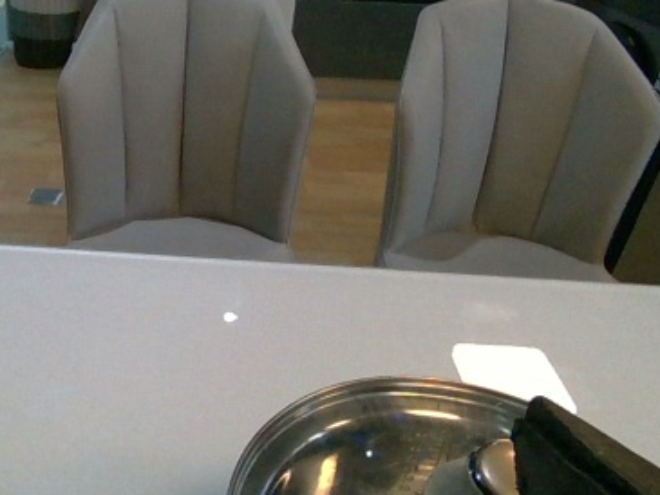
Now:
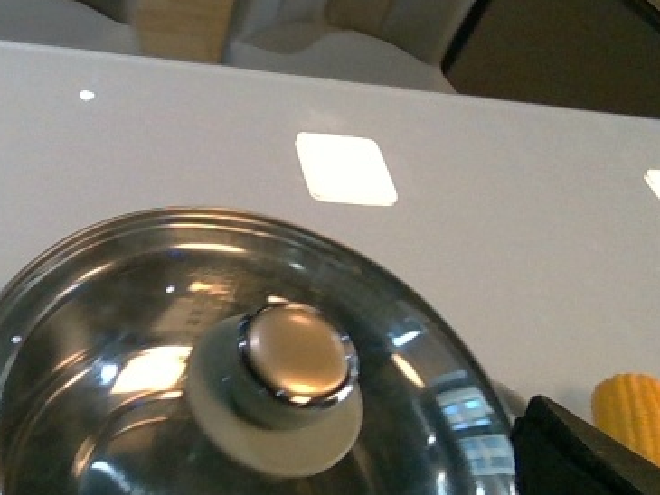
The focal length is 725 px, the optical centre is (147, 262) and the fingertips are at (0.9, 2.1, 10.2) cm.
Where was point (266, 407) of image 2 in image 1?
out of view
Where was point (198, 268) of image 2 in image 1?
[411, 434]
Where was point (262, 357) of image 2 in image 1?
[495, 484]
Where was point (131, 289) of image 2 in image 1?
[355, 452]
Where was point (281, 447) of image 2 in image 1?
out of view
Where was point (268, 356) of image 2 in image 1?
[500, 484]
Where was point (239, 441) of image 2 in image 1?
out of view
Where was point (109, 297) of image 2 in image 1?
[336, 460]
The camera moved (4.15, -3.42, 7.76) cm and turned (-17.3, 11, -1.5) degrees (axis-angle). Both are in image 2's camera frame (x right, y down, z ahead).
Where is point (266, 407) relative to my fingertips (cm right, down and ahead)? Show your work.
Same point in image 1: out of view, so can't triangulate
Depth: about 25.2 cm
Right of the camera = (x - centre x) * depth / focal length = (266 - 147) * 25.2 / 725 = 4.1 cm
Down from the camera = (y - centre y) * depth / focal length = (407 - 262) * 25.2 / 725 = 5.0 cm
Offset = (right, down, depth) - fingertips = (4.1, 5.0, 25.2) - (0.9, 2.1, 10.2) = (3.2, 2.9, 15.0) cm
Is that point where the fingertips would close? no
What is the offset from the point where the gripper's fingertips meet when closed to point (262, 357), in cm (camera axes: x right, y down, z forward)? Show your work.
Same point in image 1: (495, 484)
Lens distortion: small
Without the rotation = (495, 484) rotated by (17.3, -11, 1.5) degrees = (322, 257)
Parallax in y = 257 - 357 = -100 px
Pixels from centre = 257 - 262 = -5 px
Depth = (focal length * move down - pixels from centre * move ahead) / parallax = (725 * (-3.42) - (-5) * 7.76) / (-100) = (-2479.5 - (-38.8)) / (-100) = -2440.7 / (-100) = 24.4 cm
Right of the camera = (x - centre x) * depth / focal length = (262 - 147) * 24.4 / 725 = 3.9 cm
Down from the camera = (y - centre y) * depth / focal length = (357 - 262) * 24.4 / 725 = 3.2 cm
Offset = (right, down, depth) - fingertips = (3.9, 3.2, 24.4) - (0.9, 2.1, 10.2) = (3.0, 1.1, 14.2) cm
Is that point where the fingertips would close? no
